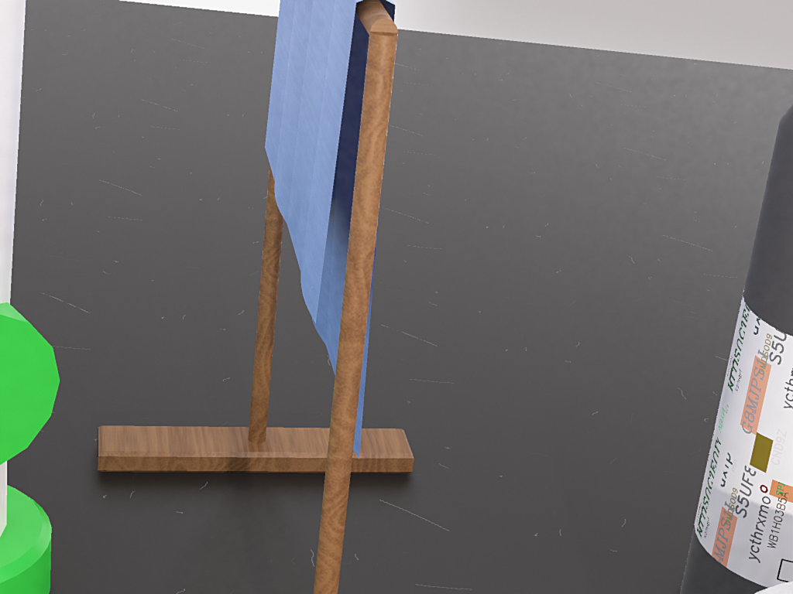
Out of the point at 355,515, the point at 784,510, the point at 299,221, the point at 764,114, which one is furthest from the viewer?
the point at 764,114

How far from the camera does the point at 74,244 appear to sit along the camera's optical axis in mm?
1048

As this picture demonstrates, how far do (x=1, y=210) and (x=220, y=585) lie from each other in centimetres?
20.7

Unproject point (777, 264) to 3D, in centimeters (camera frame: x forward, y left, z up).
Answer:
(63.8, -15.5, 1.3)

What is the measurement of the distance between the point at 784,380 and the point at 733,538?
81mm

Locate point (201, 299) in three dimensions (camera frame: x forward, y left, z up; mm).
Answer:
(987, 123, -2)

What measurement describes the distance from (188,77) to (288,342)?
1.827 ft

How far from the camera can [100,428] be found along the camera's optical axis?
2.628ft

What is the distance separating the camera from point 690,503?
2.679 ft

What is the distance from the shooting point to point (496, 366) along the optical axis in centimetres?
94.3

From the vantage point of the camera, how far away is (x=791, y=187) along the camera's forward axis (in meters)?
0.627

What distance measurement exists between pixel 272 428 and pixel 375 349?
145 millimetres

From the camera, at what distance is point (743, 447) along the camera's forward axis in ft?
2.193

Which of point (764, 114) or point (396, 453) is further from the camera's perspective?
point (764, 114)

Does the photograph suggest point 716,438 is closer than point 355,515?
Yes

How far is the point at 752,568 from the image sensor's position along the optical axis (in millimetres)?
677

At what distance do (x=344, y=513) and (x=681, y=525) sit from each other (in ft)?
0.951

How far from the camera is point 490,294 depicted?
1044 mm

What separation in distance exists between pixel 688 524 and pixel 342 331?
33.2 centimetres

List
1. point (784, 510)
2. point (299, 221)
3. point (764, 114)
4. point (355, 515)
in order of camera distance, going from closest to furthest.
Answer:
1. point (299, 221)
2. point (784, 510)
3. point (355, 515)
4. point (764, 114)

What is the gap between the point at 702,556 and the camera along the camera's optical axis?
2.306 feet

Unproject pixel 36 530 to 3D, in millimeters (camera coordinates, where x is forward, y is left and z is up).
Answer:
(666, 153, -99)
